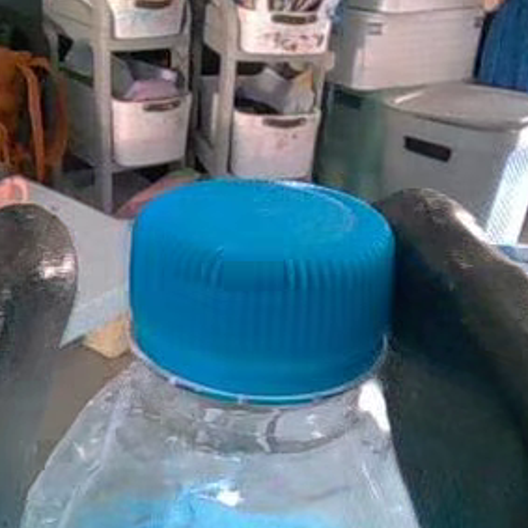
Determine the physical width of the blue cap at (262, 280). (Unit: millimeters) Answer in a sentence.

The true width of the blue cap at (262, 280) is 30 mm.

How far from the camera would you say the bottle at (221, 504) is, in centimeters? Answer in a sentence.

The camera sees the bottle at (221, 504) at a depth of 9.7 cm.

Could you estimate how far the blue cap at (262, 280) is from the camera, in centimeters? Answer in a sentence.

Relative to the camera, the blue cap at (262, 280) sits at a depth of 7.9 cm.

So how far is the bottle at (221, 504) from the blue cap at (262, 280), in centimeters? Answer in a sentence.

Measured in 3D, the distance from the bottle at (221, 504) to the blue cap at (262, 280) is 3.6 cm.

